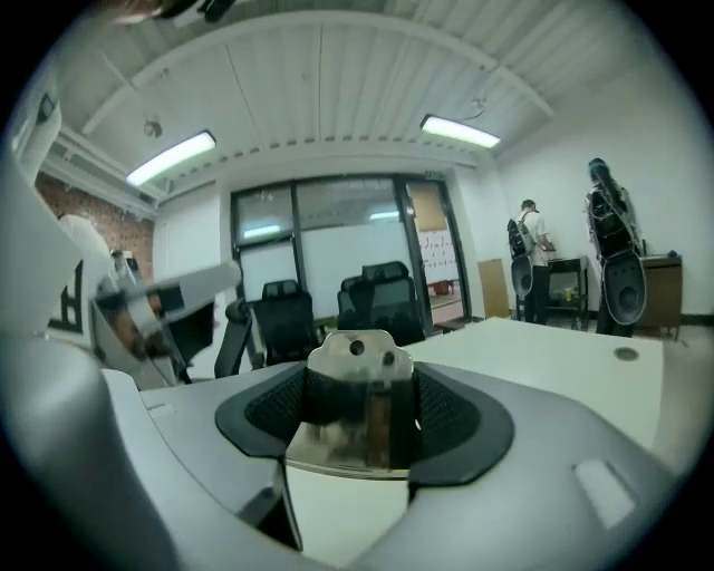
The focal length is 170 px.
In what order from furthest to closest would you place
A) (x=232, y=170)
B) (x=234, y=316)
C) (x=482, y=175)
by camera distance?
(x=482, y=175) → (x=232, y=170) → (x=234, y=316)

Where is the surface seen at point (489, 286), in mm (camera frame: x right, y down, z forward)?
(2113, 65, 2328)

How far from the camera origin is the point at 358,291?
1164mm

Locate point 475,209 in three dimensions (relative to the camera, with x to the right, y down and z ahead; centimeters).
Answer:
(192.1, -120.0, 230.9)

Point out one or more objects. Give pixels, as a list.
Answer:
- shiny metal bracket [351,429]

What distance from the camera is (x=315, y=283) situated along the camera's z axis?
225.2cm

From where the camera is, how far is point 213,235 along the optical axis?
175.5cm

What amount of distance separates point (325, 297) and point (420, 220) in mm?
1880

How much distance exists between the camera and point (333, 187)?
234.2 cm

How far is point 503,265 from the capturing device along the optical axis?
235.9 cm

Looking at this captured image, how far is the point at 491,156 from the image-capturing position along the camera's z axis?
2.047 meters

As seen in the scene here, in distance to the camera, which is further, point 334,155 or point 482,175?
point 482,175

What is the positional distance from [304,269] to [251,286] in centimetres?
78.8

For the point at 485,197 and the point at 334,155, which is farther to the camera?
the point at 485,197

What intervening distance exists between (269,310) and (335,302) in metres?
1.053

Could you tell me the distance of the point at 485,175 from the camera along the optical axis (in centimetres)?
223.9

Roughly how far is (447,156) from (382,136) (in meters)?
1.164

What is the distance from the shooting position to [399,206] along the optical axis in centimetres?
248.7
